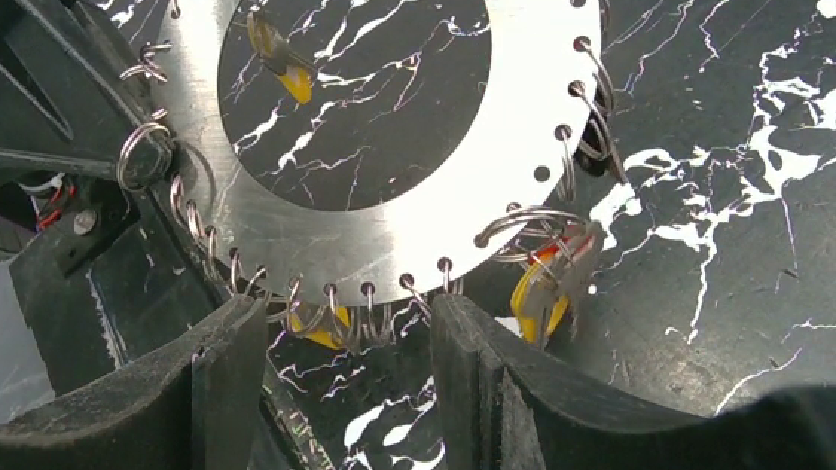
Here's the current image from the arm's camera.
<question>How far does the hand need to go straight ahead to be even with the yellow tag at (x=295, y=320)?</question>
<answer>0.6 centimeters</answer>
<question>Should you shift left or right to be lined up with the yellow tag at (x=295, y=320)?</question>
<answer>left</answer>
